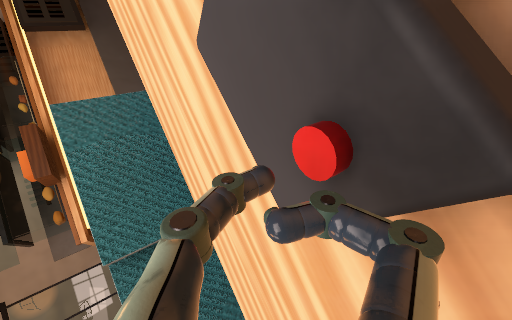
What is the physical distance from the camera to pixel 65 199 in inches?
121.13

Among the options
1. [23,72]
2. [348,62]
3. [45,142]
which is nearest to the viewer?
[348,62]

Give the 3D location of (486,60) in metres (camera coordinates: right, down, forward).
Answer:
(0.073, -0.031, 0.072)

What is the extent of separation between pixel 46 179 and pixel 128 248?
3.263 m

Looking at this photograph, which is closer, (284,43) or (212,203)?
(212,203)

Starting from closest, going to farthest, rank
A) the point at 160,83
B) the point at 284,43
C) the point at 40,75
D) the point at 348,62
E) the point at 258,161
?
the point at 348,62 < the point at 284,43 < the point at 258,161 < the point at 160,83 < the point at 40,75

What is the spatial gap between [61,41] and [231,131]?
18.167ft

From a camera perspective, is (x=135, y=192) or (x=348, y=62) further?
(x=135, y=192)

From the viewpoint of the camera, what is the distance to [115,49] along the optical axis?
430.7cm

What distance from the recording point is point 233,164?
0.304 meters

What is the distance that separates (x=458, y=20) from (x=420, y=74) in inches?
1.10

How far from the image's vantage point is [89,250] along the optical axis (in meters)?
4.798

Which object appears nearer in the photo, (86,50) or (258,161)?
(258,161)

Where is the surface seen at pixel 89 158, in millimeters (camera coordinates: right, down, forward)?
(-487, -4, 665)

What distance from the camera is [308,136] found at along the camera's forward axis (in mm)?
102

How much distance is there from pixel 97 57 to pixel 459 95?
5.458m

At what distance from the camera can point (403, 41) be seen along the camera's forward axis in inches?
2.80

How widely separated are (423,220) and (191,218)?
4.92 inches

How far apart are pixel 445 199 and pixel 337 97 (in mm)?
53

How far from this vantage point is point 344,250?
7.10 inches

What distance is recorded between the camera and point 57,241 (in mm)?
3650

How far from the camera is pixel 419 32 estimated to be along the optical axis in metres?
0.068

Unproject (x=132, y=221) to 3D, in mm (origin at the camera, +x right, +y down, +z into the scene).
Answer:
(-352, 175, 648)
